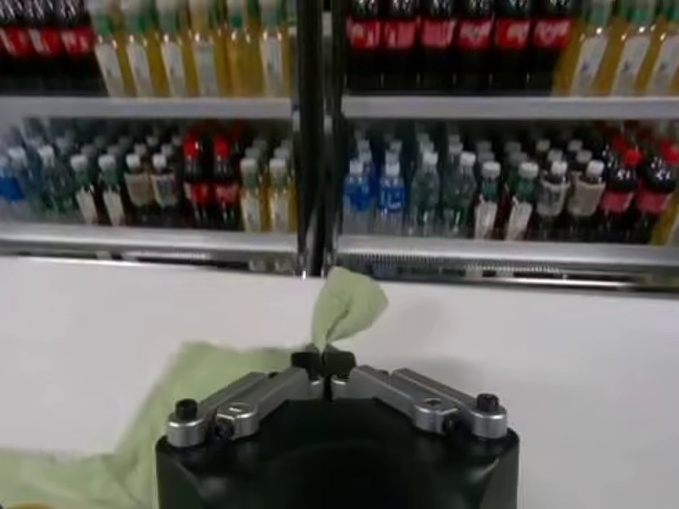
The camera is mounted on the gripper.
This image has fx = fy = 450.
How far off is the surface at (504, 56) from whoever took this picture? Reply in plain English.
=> It's roughly 0.924 meters from the lens.
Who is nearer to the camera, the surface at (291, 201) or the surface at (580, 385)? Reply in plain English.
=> That's the surface at (580, 385).
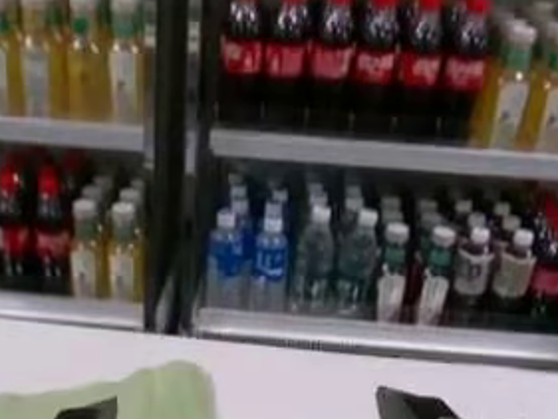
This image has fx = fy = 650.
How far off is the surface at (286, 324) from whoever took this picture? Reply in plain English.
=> It's roughly 1.151 meters from the lens.
